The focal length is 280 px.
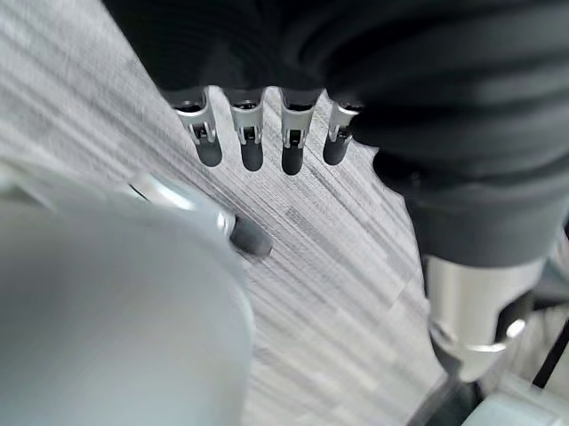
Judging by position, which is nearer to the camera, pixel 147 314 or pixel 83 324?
pixel 83 324

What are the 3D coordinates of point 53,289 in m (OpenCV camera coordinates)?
(-0.139, 0.037, 0.164)

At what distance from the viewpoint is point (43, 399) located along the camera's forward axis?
0.135m

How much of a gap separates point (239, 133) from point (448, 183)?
0.439ft

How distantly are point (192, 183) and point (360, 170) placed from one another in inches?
17.63

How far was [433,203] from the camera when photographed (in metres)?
0.069

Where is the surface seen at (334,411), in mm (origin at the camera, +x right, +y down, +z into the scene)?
(150, 599, 897)

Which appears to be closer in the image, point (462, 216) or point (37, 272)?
point (462, 216)

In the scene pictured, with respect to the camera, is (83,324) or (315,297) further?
(315,297)

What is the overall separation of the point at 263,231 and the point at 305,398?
1.784 ft

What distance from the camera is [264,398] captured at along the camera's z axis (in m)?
0.780

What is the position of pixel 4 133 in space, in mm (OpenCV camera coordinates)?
(-517, -172, 499)

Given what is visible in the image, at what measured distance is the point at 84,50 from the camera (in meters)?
0.521

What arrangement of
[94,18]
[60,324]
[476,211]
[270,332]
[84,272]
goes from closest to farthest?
[476,211] < [60,324] < [84,272] < [94,18] < [270,332]

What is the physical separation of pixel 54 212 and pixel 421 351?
3.791 feet

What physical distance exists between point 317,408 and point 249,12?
3.344 ft

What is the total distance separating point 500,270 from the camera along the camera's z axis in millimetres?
74

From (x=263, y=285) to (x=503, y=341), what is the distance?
0.645 meters

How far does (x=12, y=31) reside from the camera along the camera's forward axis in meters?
0.478

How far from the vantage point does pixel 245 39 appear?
68 millimetres

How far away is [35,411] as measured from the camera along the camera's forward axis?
13.1 centimetres

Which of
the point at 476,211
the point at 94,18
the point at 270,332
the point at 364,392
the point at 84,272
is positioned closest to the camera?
the point at 476,211

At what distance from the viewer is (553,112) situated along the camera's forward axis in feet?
0.169
